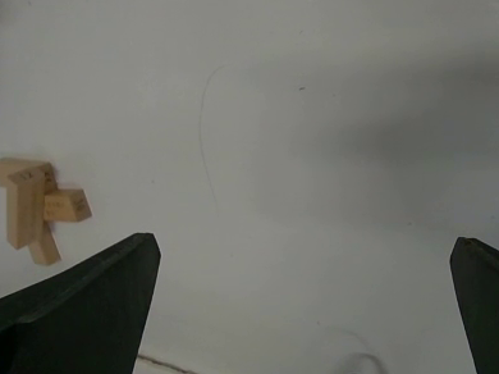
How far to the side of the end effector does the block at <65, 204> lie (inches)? 7.8 inches left.
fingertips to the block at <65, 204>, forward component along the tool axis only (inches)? 6.9 inches.
